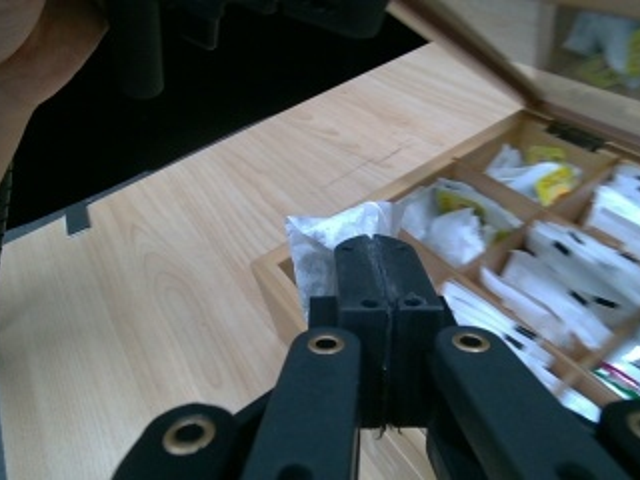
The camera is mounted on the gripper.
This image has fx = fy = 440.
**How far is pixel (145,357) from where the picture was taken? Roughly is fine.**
30cm.

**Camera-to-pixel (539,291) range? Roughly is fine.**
21cm.

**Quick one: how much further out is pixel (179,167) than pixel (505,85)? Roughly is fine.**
21cm.

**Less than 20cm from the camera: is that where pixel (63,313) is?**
No.

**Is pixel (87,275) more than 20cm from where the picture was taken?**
Yes.

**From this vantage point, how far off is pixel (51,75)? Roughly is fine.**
20cm.

